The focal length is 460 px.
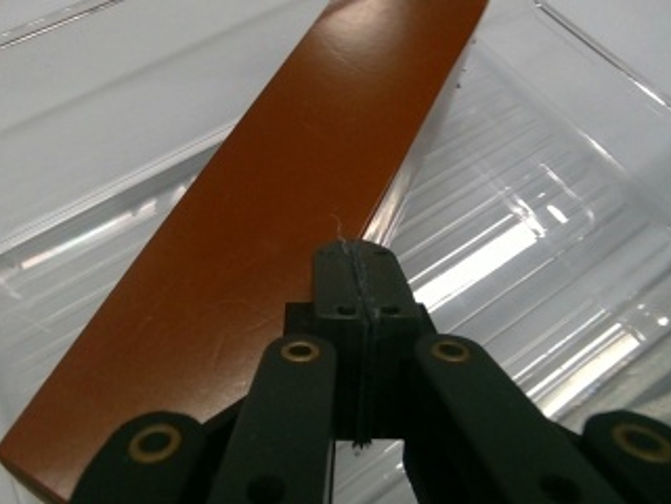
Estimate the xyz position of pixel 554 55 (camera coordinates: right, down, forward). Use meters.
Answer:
(0.106, -0.095, 0.228)

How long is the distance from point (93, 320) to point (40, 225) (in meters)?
0.11

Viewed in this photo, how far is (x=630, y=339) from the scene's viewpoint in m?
0.17

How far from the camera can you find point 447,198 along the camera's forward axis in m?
0.19

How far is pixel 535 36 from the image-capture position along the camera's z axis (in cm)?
23.3

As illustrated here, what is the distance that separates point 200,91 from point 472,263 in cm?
14.5

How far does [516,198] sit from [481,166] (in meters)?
0.02

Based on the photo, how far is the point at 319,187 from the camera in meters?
0.11

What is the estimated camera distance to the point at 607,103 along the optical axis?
8.50 inches

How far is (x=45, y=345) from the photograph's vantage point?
6.20 inches

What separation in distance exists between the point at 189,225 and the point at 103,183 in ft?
0.36

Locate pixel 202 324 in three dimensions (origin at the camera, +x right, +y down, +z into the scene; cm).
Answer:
(-2.8, 1.5, 9.4)

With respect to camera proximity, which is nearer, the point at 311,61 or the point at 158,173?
the point at 311,61

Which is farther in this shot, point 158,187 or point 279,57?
point 279,57

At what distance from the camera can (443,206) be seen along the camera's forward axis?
189 millimetres

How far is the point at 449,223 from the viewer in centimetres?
18.6

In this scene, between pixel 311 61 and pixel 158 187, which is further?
pixel 158 187

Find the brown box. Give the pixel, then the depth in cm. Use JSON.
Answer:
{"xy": [277, 211], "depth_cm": 10.7}
